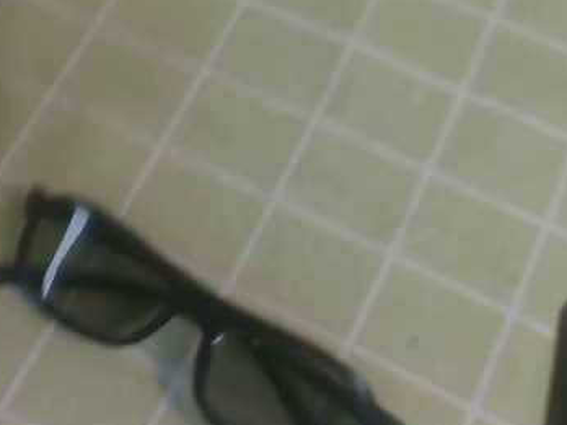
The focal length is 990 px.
which is nearer, point (4, 18) or point (256, 394)
Options: point (4, 18) | point (256, 394)
Answer: point (256, 394)
Checking: how far is point (421, 178) from my camera right now?
Options: 16 inches | 9 inches | 44 inches | 26 inches
Answer: 16 inches
Given 34 inches, is point (292, 131) nearer the camera than that?
Options: No | Yes
Answer: Yes
What's the distance from my viewpoint to point (507, 347)?
Options: 15 inches | 8 inches | 5 inches | 3 inches
Answer: 15 inches
